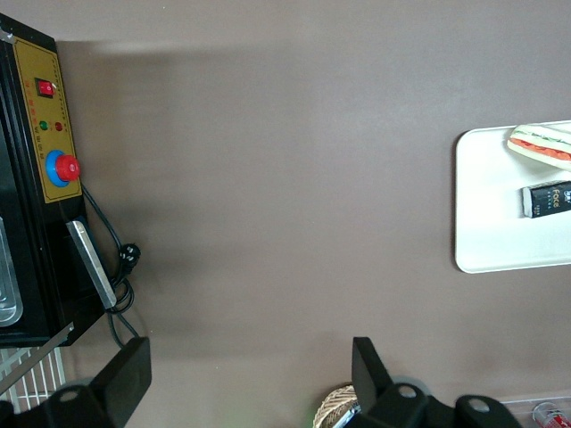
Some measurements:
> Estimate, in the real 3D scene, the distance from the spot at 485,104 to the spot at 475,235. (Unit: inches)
approximately 8.7 inches
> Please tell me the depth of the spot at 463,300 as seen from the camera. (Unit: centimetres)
approximately 63.4 centimetres
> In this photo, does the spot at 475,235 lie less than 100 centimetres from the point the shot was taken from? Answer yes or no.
yes
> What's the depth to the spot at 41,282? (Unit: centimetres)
approximately 45.7 centimetres
